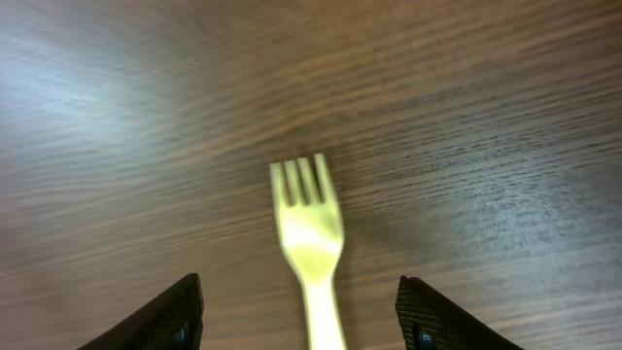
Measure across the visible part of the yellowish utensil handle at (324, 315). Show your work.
True span ≈ 1.6 cm
Edges: (307, 319), (339, 313)
Span in the image = √((339 − 307)² + (319 − 313)²) = 33 px
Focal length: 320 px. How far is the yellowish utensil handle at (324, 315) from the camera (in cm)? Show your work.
Distance from the camera = focal length × true span / span in the image = 320 × 1.6 / 33 = 15.5 cm
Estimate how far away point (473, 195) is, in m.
0.132
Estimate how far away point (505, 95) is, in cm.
11.7
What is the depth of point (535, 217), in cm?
13.4
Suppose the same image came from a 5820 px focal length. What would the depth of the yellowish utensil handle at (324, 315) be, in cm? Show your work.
Distance from the camera = focal length × true span / span in the image = 5820 × 1.6 / 33 = 282.2 cm
